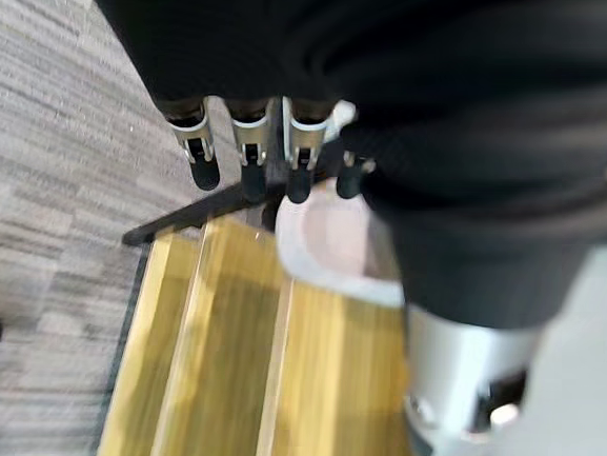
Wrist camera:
How far from the camera would you say the spot at pixel [325, 408] is?
(A) 14 cm
(B) 7 cm
(C) 30 cm
(D) 62 cm

(C) 30 cm

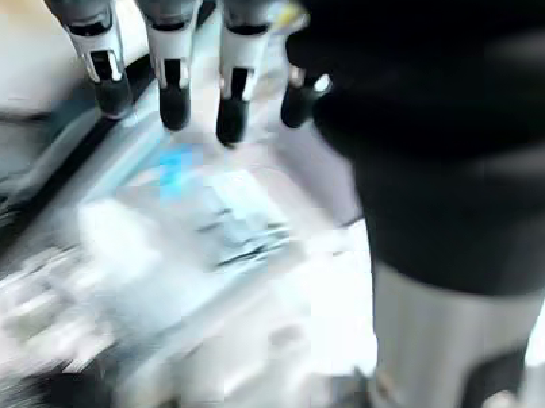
How far from the camera would you say the spot at pixel [306, 45] is?
(A) 1 cm
(B) 7 cm
(C) 2 cm
(D) 3 cm

(B) 7 cm

